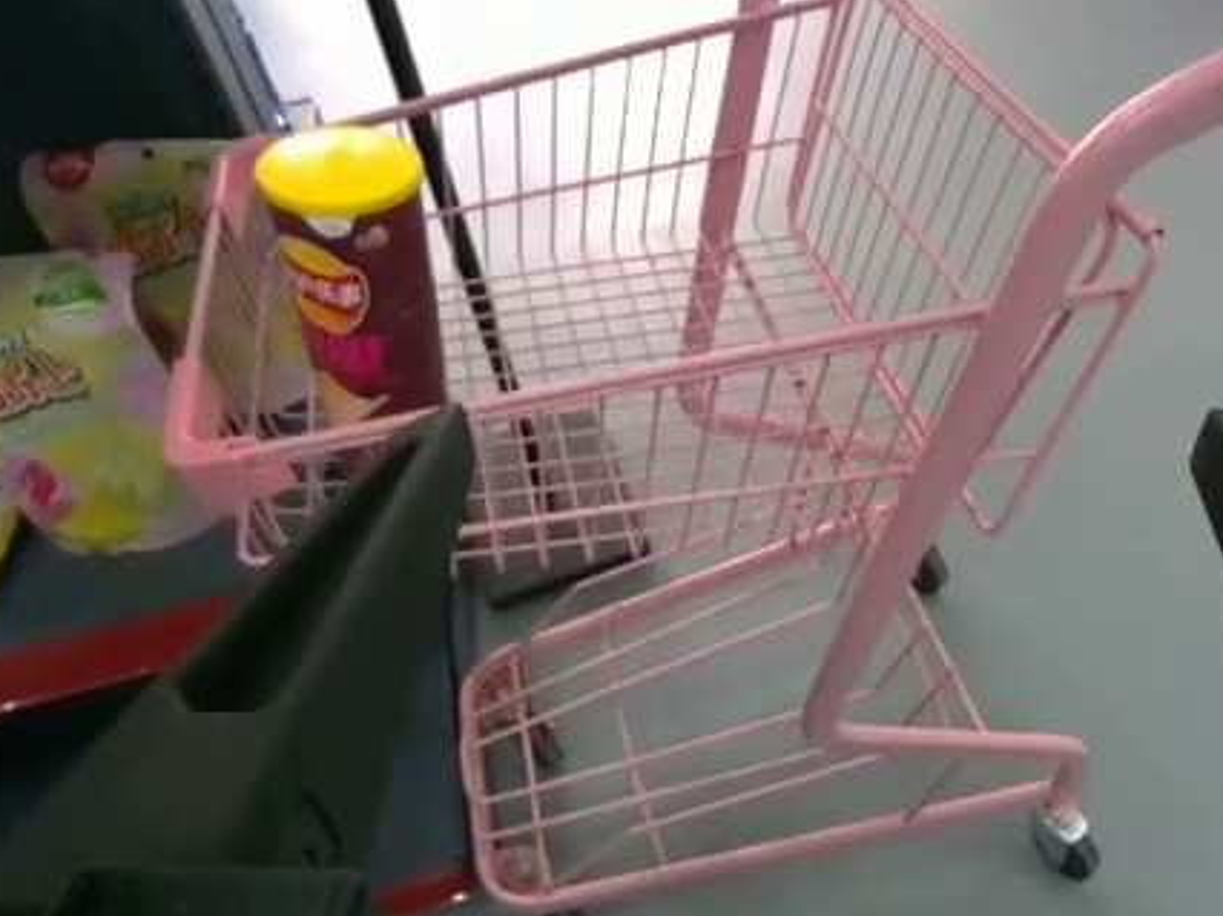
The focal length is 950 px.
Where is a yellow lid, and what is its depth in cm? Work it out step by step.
Location: (337, 170)
Edges: (256, 172), (423, 172)
Apparent size = 423 - 256 = 167 px
Physical size ≈ 6.8 cm
Distance = focal length × physical size / apparent size = 950 × 6.8 / 167 = 38.7 cm
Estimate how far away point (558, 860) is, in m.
0.954
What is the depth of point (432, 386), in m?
0.492
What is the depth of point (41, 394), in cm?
58.5
